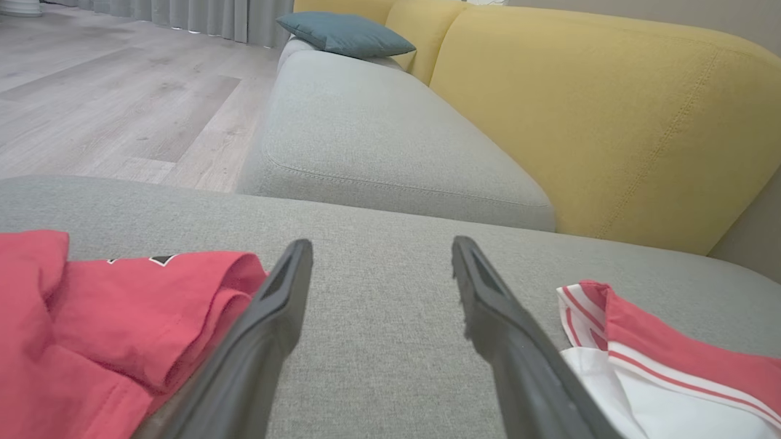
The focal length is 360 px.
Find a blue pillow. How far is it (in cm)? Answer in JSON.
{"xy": [345, 34], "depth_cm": 147.8}
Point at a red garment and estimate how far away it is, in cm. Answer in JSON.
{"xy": [61, 343], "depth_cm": 15.5}
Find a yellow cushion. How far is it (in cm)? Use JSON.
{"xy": [643, 110], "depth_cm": 56.5}
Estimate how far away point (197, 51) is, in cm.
249.1
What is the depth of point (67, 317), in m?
0.17
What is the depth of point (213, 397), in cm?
6.0
